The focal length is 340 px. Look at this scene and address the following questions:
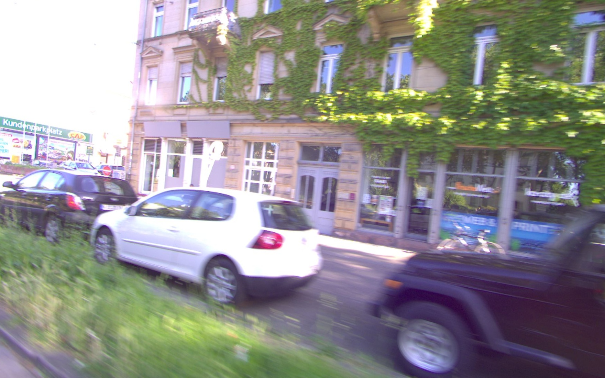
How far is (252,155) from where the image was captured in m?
15.1

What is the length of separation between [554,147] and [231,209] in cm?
921

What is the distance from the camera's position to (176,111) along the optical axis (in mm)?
17331

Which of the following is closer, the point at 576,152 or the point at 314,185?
the point at 576,152

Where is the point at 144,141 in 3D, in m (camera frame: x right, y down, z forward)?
(-8.75, -2.51, 18.98)

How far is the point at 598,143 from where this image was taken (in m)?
8.62

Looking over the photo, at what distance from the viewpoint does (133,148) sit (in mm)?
19087

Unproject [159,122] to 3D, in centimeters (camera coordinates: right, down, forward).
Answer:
(-737, -330, 1772)

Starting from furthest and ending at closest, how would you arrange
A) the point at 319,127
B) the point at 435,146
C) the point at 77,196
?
the point at 319,127, the point at 435,146, the point at 77,196

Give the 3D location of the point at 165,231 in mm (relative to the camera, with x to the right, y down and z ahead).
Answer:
(-1919, 578, 4768)

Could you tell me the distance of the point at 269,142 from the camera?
14.7 meters

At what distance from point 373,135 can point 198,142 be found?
9.13 metres

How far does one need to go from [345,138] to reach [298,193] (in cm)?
290

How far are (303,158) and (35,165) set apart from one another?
2897cm

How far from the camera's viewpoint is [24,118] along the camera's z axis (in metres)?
36.5

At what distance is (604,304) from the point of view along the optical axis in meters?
2.47

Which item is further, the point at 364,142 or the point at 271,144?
the point at 271,144

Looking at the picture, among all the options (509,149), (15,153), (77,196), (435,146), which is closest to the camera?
(77,196)

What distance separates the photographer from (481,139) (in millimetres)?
10045

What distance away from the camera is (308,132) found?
1338 centimetres

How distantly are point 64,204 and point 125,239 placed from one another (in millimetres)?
2370

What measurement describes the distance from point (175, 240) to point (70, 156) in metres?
44.3

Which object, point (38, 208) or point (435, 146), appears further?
point (435, 146)
